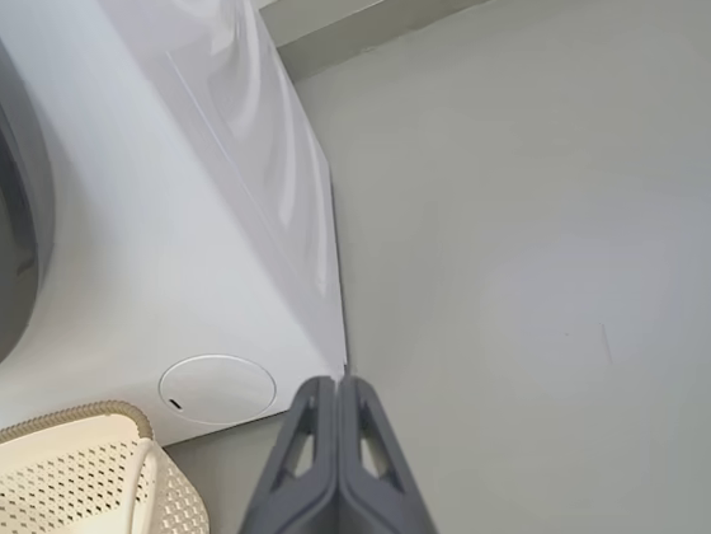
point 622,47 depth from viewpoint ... 90.2 cm
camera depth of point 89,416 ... 53.5 cm
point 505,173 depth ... 79.8 cm
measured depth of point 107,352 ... 52.6 cm
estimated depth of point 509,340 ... 61.1 cm
